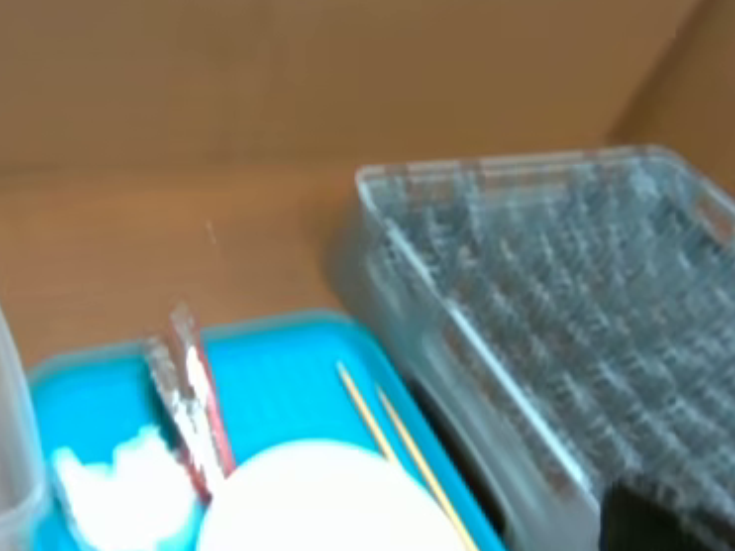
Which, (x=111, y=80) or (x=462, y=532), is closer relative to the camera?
(x=462, y=532)

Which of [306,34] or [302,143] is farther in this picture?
[302,143]

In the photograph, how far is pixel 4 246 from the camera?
0.535 m

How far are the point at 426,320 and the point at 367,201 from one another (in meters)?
0.123

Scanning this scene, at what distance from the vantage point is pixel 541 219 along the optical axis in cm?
78.8

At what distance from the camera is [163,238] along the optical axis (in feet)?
1.988

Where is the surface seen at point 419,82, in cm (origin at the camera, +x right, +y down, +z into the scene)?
(5.9, -23.0, 77.5)

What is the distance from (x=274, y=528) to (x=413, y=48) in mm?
529

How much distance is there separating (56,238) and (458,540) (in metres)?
0.424

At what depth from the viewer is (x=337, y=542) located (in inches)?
17.86

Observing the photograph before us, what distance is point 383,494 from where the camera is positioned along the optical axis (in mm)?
484

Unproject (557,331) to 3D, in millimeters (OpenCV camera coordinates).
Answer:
(188, 56, 667)

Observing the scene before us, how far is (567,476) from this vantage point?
444mm

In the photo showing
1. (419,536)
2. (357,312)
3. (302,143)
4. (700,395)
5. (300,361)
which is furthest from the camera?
(302,143)

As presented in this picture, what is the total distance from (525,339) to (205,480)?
342 mm

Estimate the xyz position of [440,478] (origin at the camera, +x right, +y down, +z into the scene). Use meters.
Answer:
(0.056, 0.159, 0.515)

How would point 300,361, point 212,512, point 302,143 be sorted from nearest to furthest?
point 212,512, point 300,361, point 302,143

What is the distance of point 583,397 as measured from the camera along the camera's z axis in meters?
0.619

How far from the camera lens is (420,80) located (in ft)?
2.538

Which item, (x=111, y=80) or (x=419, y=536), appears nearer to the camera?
(x=419, y=536)

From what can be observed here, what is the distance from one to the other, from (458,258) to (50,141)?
42.5cm

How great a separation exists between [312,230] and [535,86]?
0.403 metres

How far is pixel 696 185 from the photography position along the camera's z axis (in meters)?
0.841
